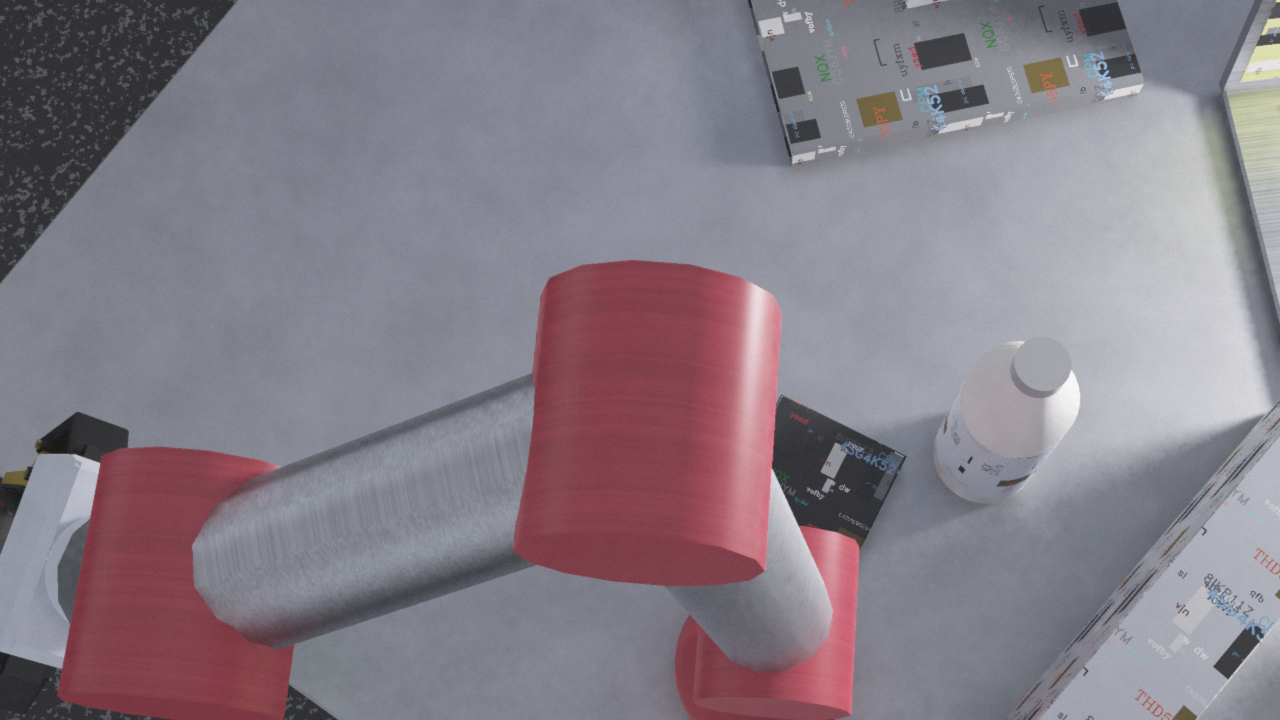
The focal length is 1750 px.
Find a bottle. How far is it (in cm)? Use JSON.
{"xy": [1007, 419], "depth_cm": 95.2}
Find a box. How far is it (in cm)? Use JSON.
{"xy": [830, 471], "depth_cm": 106.7}
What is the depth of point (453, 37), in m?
1.194
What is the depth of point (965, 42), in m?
1.163
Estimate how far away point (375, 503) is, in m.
0.572
